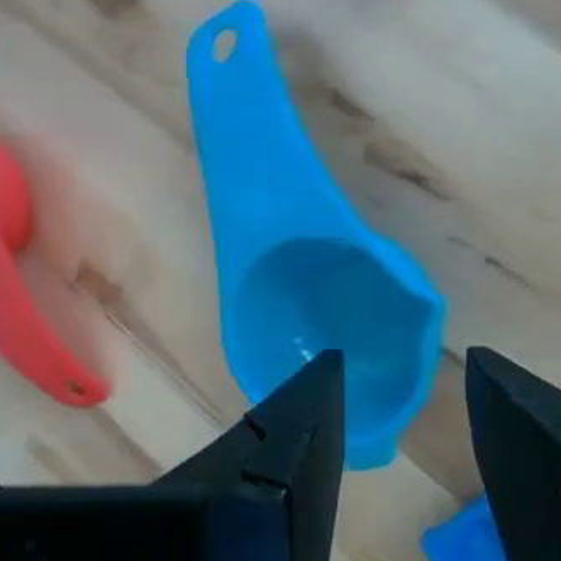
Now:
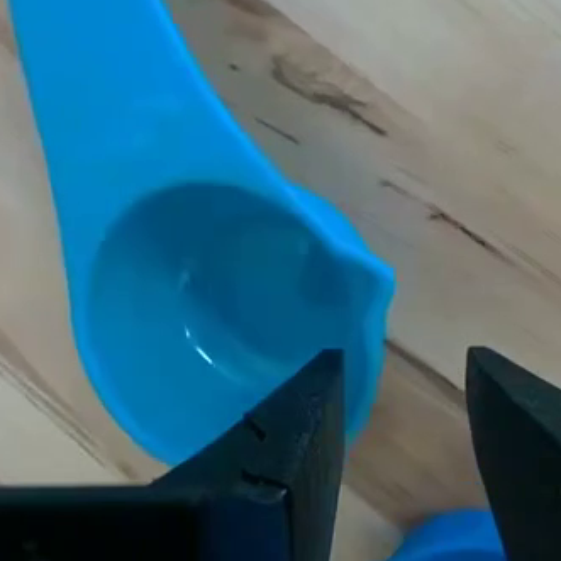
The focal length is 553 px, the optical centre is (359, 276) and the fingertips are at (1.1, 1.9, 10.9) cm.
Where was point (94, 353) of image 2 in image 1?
[237, 355]
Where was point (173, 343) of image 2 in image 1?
[290, 349]
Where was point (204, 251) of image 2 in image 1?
[314, 286]
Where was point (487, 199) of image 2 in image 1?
[525, 247]
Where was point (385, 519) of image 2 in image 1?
[449, 493]
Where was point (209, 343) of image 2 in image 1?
[314, 351]
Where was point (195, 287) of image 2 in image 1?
[307, 311]
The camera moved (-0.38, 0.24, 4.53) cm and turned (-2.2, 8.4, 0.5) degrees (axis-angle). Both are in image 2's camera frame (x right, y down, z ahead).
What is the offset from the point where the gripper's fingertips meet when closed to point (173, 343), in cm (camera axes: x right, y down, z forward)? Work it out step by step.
In image 1: (290, 349)
Lens distortion: small
Corrected for the turn = (290, 349) rotated by (2.2, -8.4, -0.5) degrees = (207, 330)
Disparity in x = 207 - 173 = 34 px
Pixels from centre = 207 - 359 = -152 px
Depth = (focal length · move right - pixels from centre · move ahead) / disparity = (553 · (-0.38) - (-152) · 4.53) / 34 = (-210.14 - (-688.56)) / 34 = 478.42 / 34 = 14.1 cm
Right of the camera = (x - centre x) · depth / focal length = (173 - 359) · 14.1 / 553 = -4.7 cm
Down from the camera = (y - centre y) · depth / focal length = (343 - 276) · 14.1 / 553 = 1.7 cm
From the fingertips = (right, down, depth) - fingertips = (-4.7, 1.7, 14.1) - (1.1, 1.9, 10.9) = (-5.8, -0.2, 3.2) cm
Between the fingers? no
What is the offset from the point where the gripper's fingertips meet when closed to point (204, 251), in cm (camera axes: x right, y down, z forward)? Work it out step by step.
In image 1: (314, 286)
Lens distortion: small
Corrected for the turn = (314, 286) rotated by (2.2, -8.4, -0.5) degrees = (231, 265)
Disparity in x = 231 - 204 = 27 px
Pixels from centre = 231 - 359 = -128 px
Depth = (focal length · move right - pixels from centre · move ahead) / disparity = (553 · (-0.38) - (-128) · 4.53) / 27 = (-210.14 - (-579.84)) / 27 = 369.7 / 27 = 13.7 cm
Right of the camera = (x - centre x) · depth / focal length = (204 - 359) · 13.7 / 553 = -3.8 cm
Down from the camera = (y - centre y) · depth / focal length = (251 - 276) · 13.7 / 553 = -0.6 cm
From the fingertips = (right, down, depth) - fingertips = (-3.8, -0.6, 13.7) - (1.1, 1.9, 10.9) = (-4.9, -2.5, 2.8) cm
Between the fingers? no
